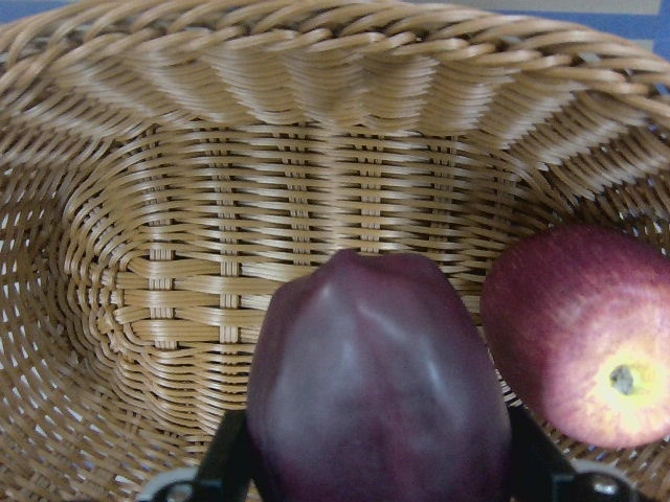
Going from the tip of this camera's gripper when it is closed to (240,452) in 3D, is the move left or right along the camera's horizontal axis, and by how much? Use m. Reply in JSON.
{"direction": "left", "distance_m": 0.038}

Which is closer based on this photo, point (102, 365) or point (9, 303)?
point (9, 303)

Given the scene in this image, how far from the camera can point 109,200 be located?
0.226 m

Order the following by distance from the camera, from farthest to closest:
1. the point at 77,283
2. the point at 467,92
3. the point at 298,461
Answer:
the point at 77,283 → the point at 467,92 → the point at 298,461

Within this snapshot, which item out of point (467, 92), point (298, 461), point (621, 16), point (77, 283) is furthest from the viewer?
point (77, 283)

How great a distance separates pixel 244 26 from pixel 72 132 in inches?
3.74

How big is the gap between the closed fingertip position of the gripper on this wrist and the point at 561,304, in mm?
75

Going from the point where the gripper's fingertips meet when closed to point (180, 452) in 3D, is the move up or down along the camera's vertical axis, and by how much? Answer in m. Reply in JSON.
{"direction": "down", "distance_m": 0.047}

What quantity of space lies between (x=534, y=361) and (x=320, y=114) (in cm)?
12.7

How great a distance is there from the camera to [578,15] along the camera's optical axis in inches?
8.13

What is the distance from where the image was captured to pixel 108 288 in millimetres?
234

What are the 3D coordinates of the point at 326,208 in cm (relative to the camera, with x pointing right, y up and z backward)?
(-0.5, 1.9, -22.0)

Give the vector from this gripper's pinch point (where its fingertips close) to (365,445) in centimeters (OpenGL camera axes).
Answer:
(-0.4, 0.5, 2.8)

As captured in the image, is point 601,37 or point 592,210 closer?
point 601,37

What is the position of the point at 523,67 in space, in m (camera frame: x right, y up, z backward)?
(0.057, 0.056, -0.149)

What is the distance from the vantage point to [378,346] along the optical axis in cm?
13.3

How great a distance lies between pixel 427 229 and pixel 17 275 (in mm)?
191

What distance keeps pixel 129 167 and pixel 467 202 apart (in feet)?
0.503

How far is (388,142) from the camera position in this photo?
21.2 cm

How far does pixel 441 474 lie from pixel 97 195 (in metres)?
0.192

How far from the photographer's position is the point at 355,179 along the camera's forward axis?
21.6cm

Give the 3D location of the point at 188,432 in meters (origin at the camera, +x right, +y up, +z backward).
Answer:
(-0.078, -0.095, -0.256)

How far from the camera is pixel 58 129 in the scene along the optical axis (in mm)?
191

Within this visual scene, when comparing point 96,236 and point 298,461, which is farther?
point 96,236

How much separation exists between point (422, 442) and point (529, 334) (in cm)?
6.5

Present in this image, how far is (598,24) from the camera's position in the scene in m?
0.207

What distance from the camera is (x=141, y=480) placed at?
0.242 m
